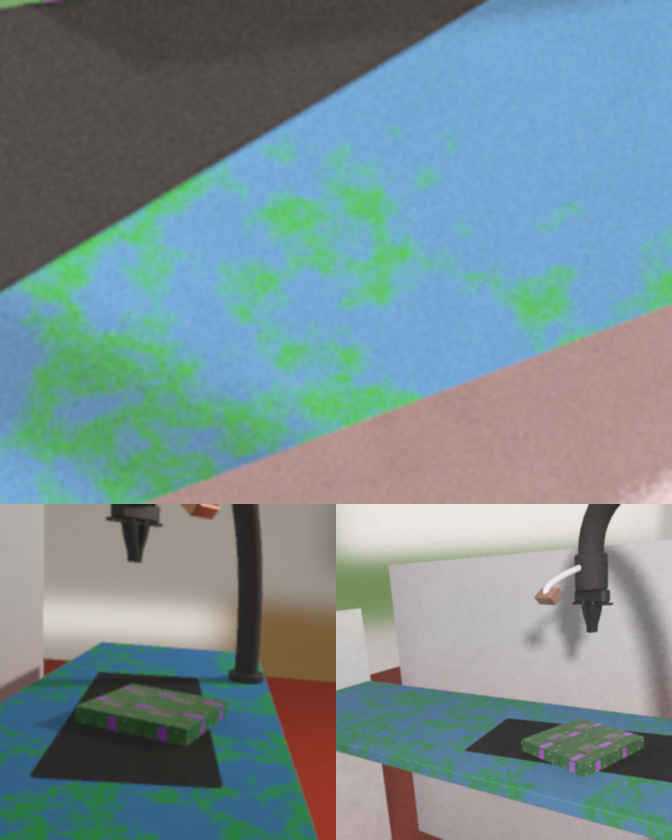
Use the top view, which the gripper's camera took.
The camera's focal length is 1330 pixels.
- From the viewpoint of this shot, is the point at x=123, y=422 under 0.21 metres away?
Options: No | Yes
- No
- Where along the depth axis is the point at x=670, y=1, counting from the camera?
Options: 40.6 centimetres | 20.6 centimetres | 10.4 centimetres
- 40.6 centimetres
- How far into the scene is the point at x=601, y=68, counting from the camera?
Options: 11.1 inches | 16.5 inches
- 16.5 inches
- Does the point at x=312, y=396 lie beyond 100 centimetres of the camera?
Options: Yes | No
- No
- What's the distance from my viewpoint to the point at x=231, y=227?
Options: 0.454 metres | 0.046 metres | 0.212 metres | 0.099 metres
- 0.454 metres
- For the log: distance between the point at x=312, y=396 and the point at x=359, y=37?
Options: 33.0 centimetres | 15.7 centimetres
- 15.7 centimetres
